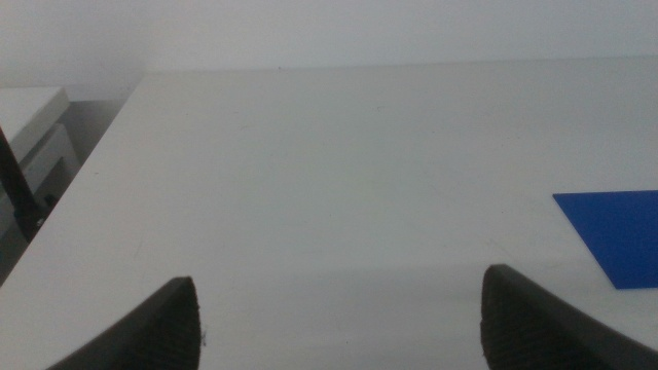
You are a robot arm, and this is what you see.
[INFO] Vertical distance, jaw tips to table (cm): 13.4
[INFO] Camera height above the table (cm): 22.6
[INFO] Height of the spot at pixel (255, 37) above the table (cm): 4.6
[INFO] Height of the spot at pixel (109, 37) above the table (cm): 5.1
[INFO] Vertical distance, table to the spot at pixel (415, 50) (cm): 2.1
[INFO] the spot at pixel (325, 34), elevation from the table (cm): 4.6
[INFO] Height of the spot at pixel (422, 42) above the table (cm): 3.1
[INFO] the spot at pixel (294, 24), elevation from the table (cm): 6.0
